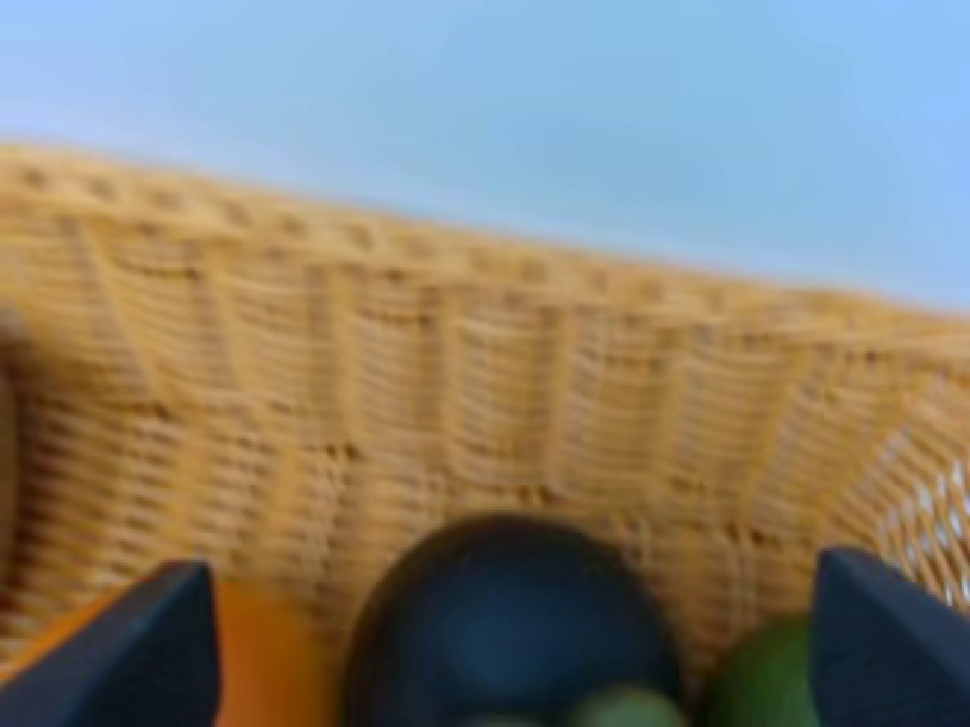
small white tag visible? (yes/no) no
Find the mangosteen and give the pixel. 506,606
